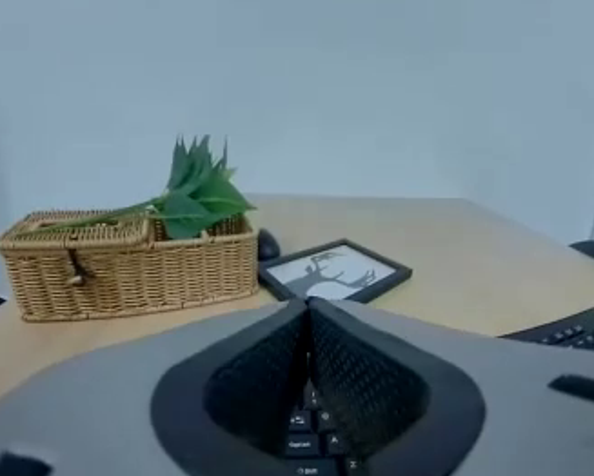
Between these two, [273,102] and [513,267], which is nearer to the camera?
[513,267]

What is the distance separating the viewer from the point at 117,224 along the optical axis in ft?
1.008

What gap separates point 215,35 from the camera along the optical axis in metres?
0.651

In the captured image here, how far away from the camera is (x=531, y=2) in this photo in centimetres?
59.5

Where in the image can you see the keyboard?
[589, 335]

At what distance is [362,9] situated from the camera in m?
0.632

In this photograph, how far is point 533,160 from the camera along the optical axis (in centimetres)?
85.1

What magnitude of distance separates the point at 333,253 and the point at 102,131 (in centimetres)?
84.8

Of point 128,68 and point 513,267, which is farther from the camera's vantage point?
point 128,68

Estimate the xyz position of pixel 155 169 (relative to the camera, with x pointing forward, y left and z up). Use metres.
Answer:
(0.814, 0.464, 0.204)

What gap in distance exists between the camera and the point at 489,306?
35.5cm

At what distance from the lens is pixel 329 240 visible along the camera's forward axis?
0.547 meters

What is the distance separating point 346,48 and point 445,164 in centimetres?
51.2

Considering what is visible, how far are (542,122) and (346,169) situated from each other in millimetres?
828

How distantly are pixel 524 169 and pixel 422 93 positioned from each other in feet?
1.756

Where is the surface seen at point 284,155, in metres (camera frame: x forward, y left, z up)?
(0.810, 0.039, 0.251)

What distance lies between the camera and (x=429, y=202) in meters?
0.834
